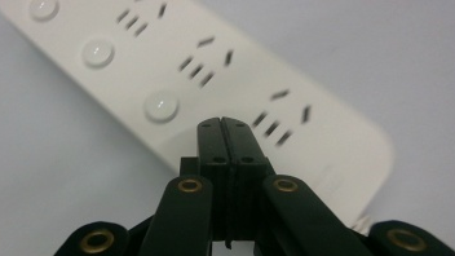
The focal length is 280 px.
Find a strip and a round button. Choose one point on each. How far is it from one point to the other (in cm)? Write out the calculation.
Strip: pixel (185, 71), depth ≈ 13.0 cm
Round button: pixel (160, 106), depth ≈ 12.5 cm
Difference in the image plane ≈ 2.0 cm
Depth difference = 13.0 − 12.5 = 0.5 cm
Straight-line distance = √(difference in the image plane² + depth difference²) = √(2.0² + 0.5²) = 2.1 cm
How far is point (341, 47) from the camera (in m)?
0.16
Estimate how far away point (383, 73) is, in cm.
15.1
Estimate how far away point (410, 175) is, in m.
0.14
